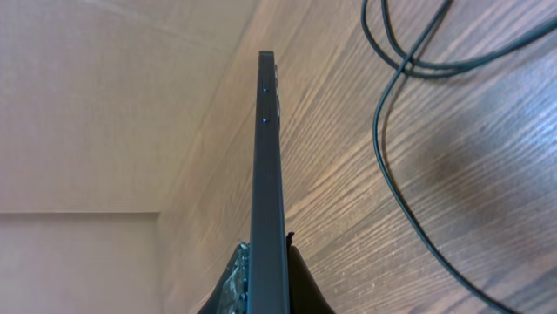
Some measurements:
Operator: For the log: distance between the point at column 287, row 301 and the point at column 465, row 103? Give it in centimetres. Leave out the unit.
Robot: 24.0
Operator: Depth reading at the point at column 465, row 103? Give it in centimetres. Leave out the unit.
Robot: 23.0
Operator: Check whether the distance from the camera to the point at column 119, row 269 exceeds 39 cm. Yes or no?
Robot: Yes.
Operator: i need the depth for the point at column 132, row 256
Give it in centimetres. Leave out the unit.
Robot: 96.8
